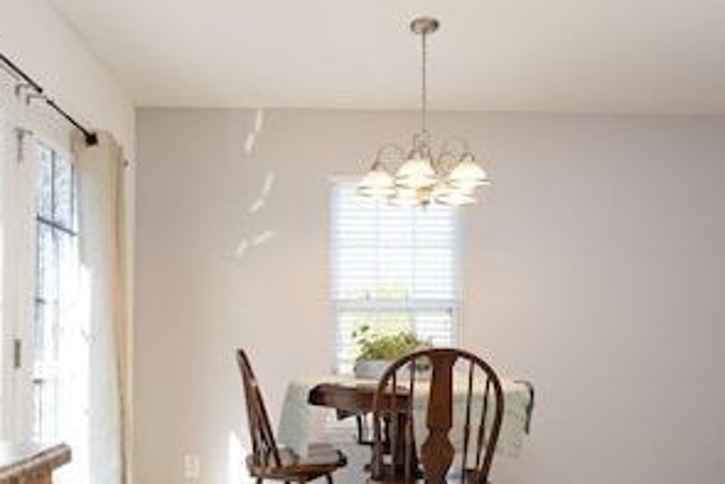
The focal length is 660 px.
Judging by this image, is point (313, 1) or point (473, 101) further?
point (473, 101)

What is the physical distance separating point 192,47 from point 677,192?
9.88 feet

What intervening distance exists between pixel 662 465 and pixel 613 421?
1.34ft

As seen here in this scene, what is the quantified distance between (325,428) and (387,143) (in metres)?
1.75

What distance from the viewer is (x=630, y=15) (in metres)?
3.10

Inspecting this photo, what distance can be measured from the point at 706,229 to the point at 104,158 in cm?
355

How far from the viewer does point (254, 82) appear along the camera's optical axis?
3.73m

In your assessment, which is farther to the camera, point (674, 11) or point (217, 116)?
point (217, 116)

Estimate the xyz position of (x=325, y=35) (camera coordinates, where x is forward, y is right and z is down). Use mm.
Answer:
(3205, -179, -930)

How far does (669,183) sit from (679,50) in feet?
3.52

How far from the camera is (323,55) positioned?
3.41m

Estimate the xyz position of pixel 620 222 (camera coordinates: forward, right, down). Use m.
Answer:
(4.22, 1.59, -0.09)

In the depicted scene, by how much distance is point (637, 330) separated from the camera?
4135 mm

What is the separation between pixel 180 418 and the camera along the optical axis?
3.79 meters

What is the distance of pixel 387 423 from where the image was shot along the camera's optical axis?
104 inches

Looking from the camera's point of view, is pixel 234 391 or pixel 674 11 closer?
pixel 674 11

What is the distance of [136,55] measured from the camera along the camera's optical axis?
11.1 ft

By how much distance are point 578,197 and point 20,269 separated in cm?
316

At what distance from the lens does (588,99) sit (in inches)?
160

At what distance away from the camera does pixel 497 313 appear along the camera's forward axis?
4.04m

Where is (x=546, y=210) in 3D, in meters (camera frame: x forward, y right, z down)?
(4.18, 1.12, -0.17)
